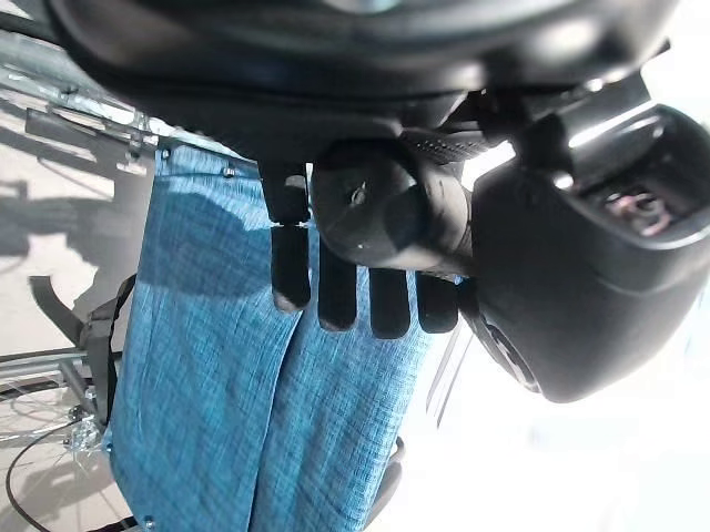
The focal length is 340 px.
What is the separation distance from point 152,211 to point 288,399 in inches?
10.39

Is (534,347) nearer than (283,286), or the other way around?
(534,347)

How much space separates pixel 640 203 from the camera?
53mm

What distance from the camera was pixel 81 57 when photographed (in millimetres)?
50

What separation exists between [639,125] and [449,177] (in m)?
0.037

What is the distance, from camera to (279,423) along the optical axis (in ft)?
0.877

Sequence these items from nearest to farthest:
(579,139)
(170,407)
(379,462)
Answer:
(579,139) → (379,462) → (170,407)

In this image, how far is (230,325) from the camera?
300 millimetres

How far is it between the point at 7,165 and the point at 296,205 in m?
0.738

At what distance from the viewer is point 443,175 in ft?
0.264

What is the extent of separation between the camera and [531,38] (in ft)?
0.147

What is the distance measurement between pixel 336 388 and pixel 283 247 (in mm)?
140

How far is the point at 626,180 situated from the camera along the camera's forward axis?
0.183 ft

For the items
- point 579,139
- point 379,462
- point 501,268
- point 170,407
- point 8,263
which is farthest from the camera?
point 8,263

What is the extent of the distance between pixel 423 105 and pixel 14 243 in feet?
2.775

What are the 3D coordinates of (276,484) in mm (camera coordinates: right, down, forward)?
(-75, 163, 265)

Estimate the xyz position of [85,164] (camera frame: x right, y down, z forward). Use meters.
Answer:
(-0.542, -0.217, 0.633)

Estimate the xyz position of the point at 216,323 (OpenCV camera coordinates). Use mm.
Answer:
(-143, 41, 309)

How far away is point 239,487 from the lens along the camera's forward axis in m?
0.285

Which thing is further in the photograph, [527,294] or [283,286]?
[283,286]

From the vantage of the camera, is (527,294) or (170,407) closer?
(527,294)

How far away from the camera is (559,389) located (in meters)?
0.076

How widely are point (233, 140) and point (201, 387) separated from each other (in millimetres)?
309
